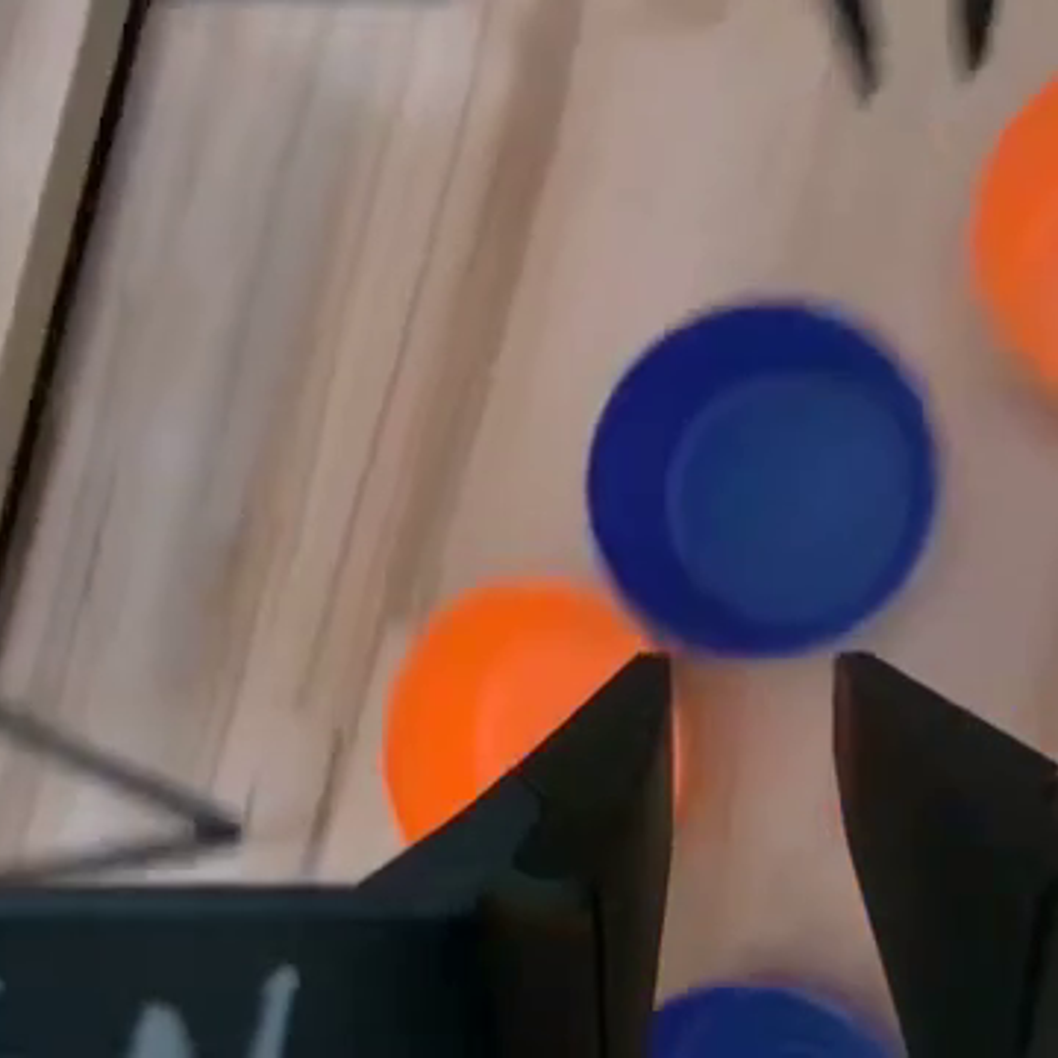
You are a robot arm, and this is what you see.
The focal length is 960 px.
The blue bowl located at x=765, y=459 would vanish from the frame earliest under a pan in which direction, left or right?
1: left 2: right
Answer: 1
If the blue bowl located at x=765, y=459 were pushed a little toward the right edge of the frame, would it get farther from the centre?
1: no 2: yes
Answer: 2
